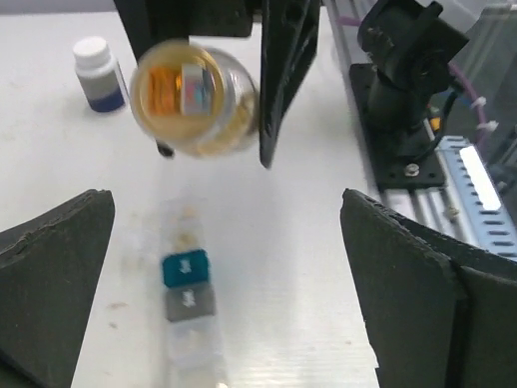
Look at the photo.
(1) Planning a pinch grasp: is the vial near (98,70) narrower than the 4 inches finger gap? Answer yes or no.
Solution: Yes
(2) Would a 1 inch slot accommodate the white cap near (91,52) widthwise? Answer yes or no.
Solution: No
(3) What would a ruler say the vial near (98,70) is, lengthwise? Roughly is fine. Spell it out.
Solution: Three inches
